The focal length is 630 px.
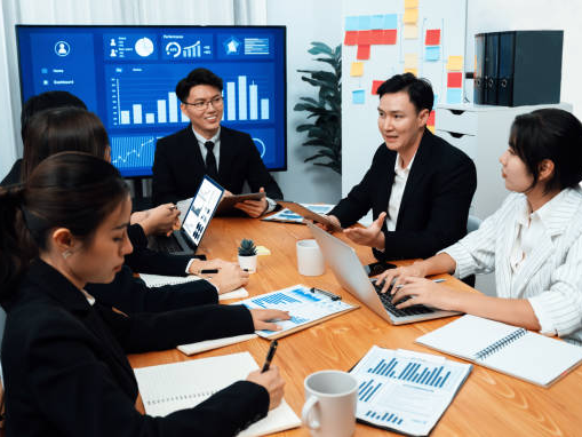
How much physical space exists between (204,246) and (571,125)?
125 cm

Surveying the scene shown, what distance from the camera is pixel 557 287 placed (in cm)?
155

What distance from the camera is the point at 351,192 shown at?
269 centimetres

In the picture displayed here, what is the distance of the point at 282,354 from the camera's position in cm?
137

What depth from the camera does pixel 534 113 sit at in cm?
172

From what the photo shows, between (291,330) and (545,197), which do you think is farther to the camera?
(545,197)

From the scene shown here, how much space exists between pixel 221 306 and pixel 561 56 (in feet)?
8.19

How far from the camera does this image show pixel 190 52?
3.86 meters

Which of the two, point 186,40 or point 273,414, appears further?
point 186,40

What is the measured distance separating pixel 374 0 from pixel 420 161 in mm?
1916

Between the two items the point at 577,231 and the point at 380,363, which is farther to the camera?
the point at 577,231

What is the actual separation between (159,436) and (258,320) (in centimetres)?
55

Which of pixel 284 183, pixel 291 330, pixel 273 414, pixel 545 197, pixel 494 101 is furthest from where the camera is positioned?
pixel 284 183

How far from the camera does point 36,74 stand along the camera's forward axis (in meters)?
3.65

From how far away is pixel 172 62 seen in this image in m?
3.83

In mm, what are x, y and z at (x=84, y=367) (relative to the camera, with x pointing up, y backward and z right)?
(-217, -913, -301)

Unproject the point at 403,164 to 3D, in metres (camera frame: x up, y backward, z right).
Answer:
(0.22, -2.50, 0.44)

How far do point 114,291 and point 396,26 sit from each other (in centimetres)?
288

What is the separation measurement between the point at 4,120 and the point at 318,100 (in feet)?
6.80

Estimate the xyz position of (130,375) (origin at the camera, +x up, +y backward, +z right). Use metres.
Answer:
(-0.28, -1.10, -0.28)

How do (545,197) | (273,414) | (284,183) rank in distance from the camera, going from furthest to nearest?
(284,183), (545,197), (273,414)

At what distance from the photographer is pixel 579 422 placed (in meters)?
1.10

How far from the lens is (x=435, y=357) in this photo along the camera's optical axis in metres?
1.31
